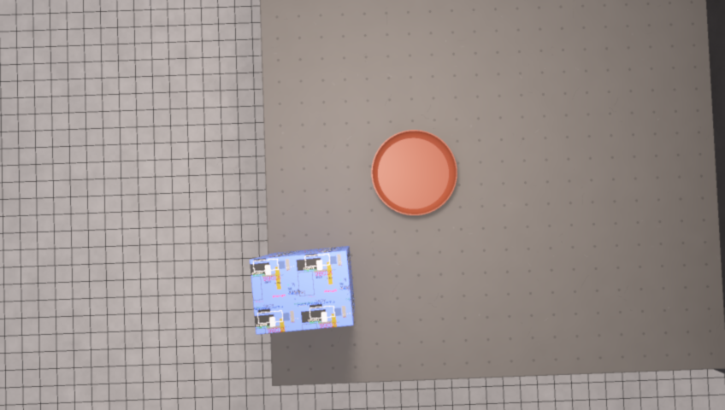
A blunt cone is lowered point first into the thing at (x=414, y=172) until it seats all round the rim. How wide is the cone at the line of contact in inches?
5
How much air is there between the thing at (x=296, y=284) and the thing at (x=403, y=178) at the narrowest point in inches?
4
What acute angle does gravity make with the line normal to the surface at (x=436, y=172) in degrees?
0
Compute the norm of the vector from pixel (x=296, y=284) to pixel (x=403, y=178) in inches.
12
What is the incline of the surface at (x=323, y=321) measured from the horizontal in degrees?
0
